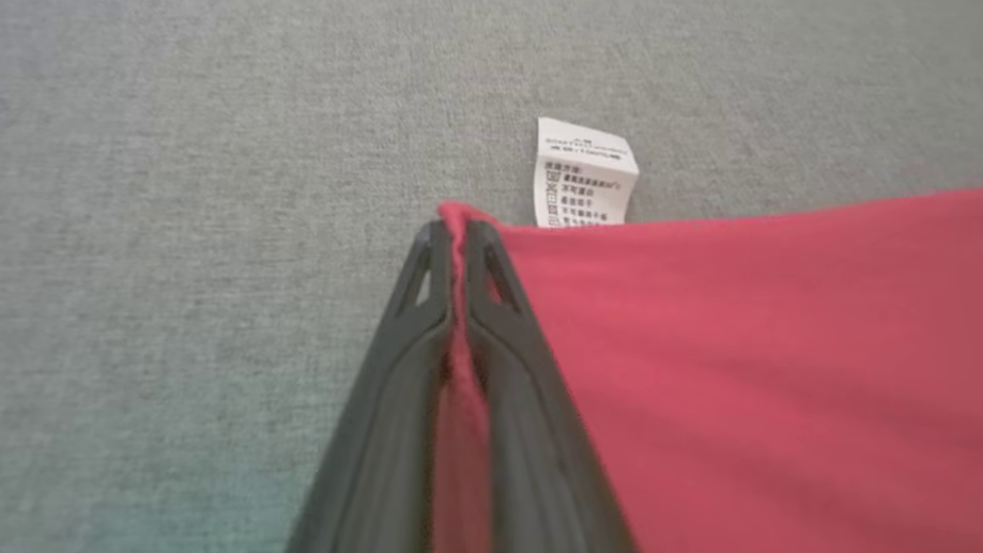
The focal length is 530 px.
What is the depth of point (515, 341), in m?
0.076
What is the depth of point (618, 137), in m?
0.154
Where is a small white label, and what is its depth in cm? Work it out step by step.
Location: (585, 159)
Endpoints: (534, 171), (636, 180)
Apparent span = sqrt((636 - 534)^2 + (180 - 171)^2) = 102 px
Actual span: about 2.8 cm
Depth = focal length * actual span / apparent span = 530 * 2.8 / 102 = 14.5 cm
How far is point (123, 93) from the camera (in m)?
0.149
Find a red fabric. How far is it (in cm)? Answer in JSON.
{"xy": [851, 368], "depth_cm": 12.2}
